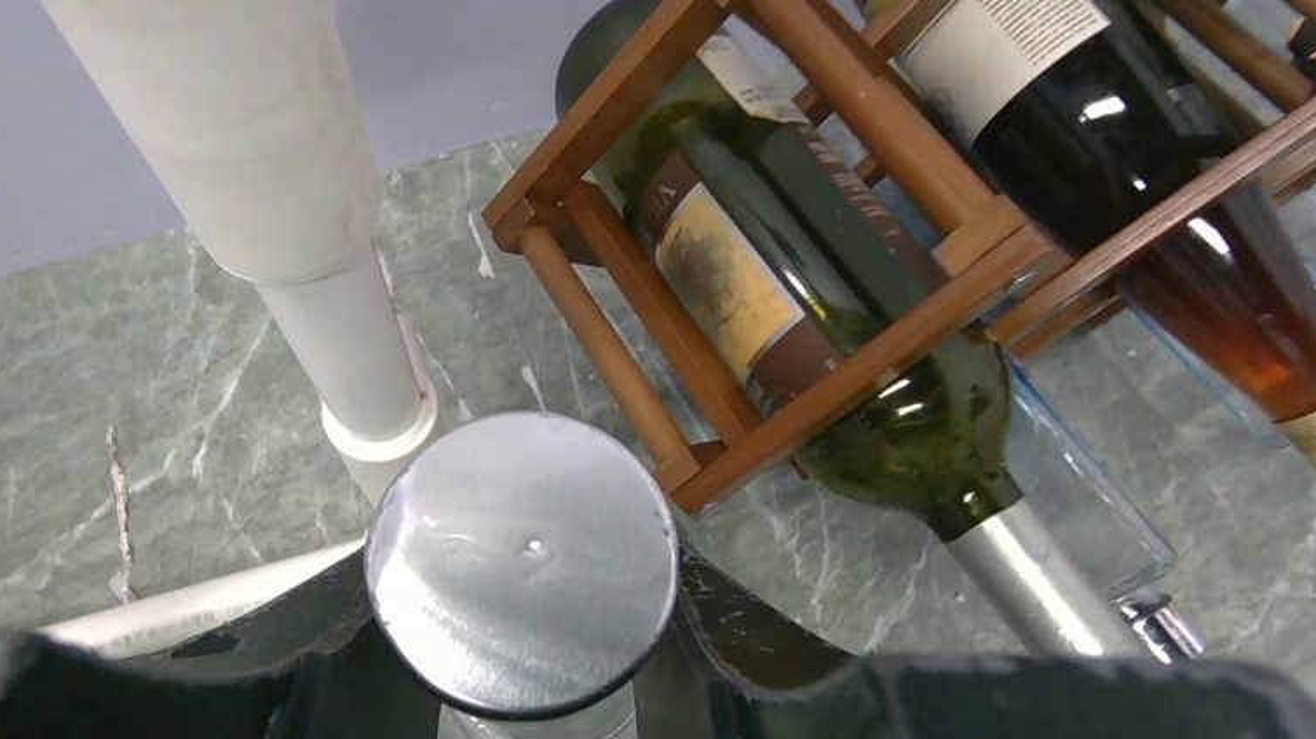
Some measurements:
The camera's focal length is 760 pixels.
Operator: To slide the silver cap at pixel (520, 556) away from the green bottle at pixel (797, 269), which way should I push it, right or left, from the camera's view?
Robot: Left
Operator: Cutting a strip off one side of this photo to lose the green bottle at pixel (797, 269) but keep the silver cap at pixel (520, 556), which side should I cut, right or left?
Robot: Right
Operator: If the photo is cropped starting at the upper edge, would the silver cap at pixel (520, 556) be removed before the green bottle at pixel (797, 269)?
Robot: No
Operator: Is it false that the green bottle at pixel (797, 269) is closer to the camera than the silver cap at pixel (520, 556)?
Robot: Yes
